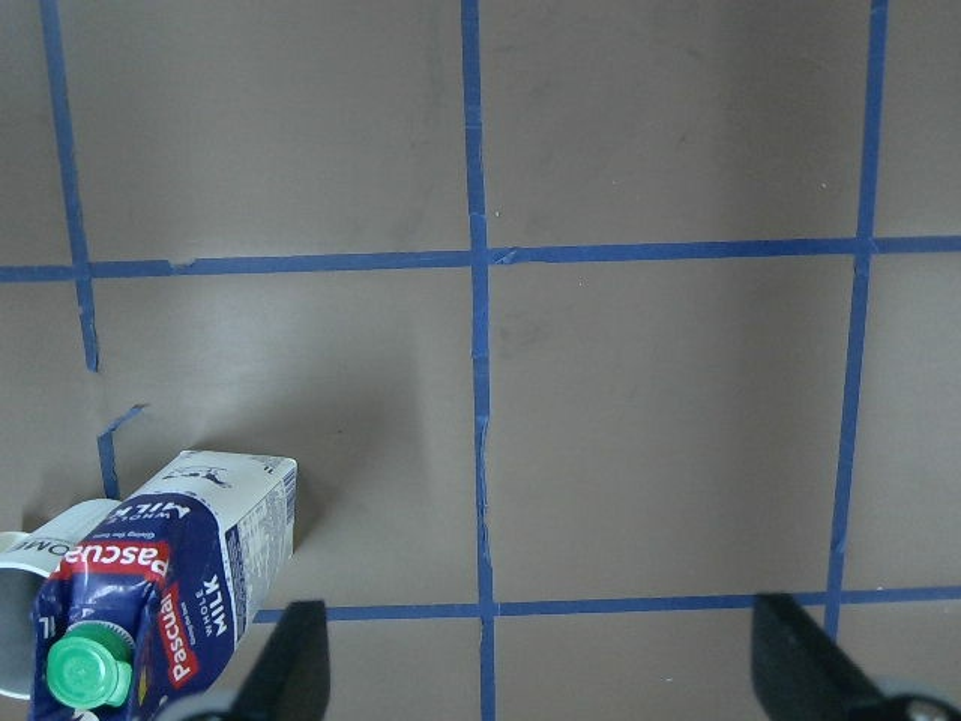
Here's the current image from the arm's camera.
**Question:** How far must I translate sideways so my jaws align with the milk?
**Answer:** Left 14.8 cm.

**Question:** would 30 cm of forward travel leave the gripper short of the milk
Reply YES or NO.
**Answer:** NO.

